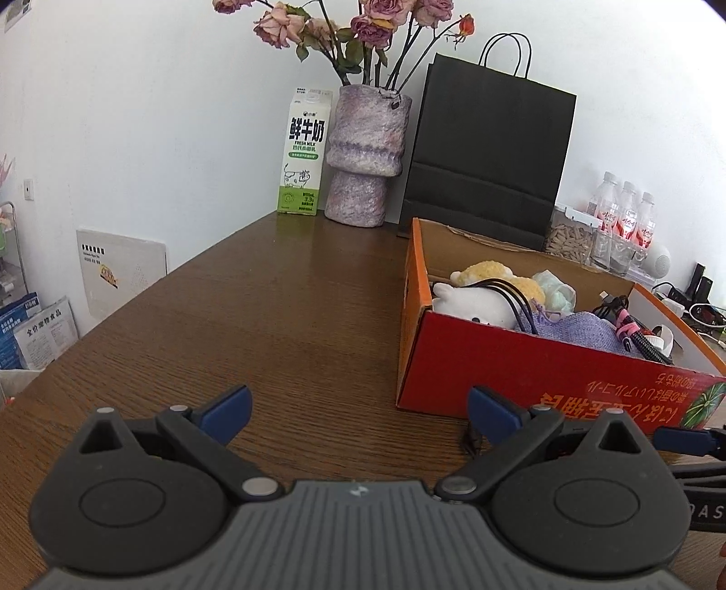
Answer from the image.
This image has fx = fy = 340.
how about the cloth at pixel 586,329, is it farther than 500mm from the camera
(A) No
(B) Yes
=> (A) No
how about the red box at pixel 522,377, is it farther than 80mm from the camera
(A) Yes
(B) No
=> (A) Yes
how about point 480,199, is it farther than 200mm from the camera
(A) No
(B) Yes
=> (B) Yes
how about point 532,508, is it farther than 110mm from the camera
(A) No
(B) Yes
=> (A) No
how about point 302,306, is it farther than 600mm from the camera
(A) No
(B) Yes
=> (A) No
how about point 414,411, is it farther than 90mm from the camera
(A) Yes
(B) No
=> (A) Yes
